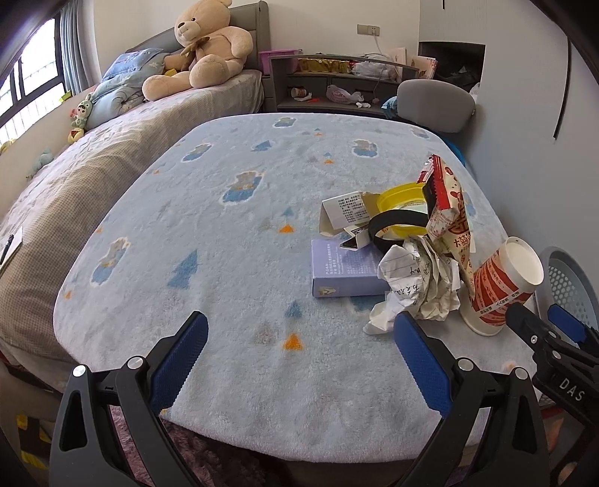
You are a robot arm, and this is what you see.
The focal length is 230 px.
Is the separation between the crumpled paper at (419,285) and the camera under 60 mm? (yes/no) No
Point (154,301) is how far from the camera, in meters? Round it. About 0.20 m
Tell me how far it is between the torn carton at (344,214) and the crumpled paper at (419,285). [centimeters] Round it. About 8 cm
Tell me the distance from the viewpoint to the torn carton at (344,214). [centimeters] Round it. About 19 cm
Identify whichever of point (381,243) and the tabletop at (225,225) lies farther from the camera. The tabletop at (225,225)
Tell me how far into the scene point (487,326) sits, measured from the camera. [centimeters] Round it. About 16 cm
